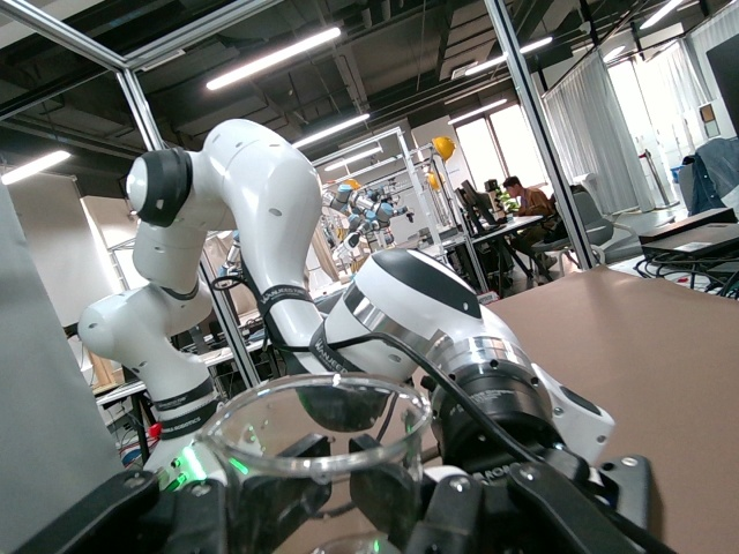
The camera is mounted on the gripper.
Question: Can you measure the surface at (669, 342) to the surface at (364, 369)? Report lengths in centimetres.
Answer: 59.9

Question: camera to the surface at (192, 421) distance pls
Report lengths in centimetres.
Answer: 80.7

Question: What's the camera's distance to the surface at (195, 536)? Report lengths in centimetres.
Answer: 9.6

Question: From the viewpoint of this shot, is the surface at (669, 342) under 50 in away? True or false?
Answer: true

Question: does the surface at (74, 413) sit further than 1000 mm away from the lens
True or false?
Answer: true

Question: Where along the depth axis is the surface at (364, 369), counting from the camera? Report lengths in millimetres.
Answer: 380

